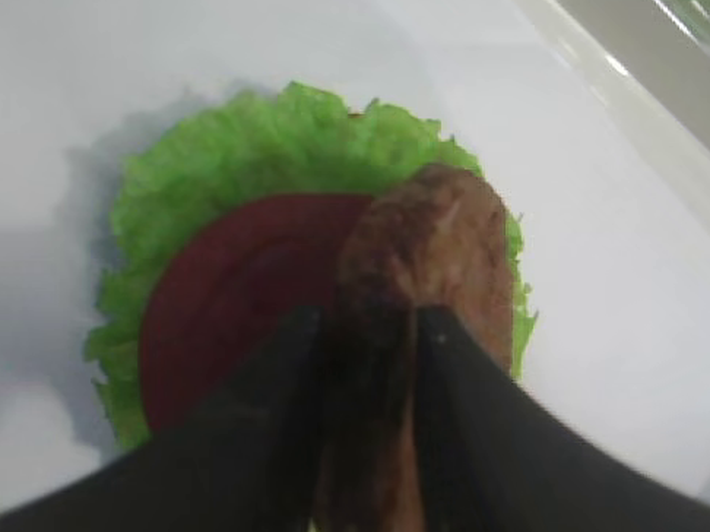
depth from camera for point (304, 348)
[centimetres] Close to 10 cm.
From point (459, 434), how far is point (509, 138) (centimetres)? Straight line: 16 cm.
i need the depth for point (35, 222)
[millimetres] It's about 181 mm away.
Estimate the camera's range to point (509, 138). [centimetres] Roughly 22 cm.
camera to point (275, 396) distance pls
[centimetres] Depth: 9 cm.
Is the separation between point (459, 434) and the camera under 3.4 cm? nope
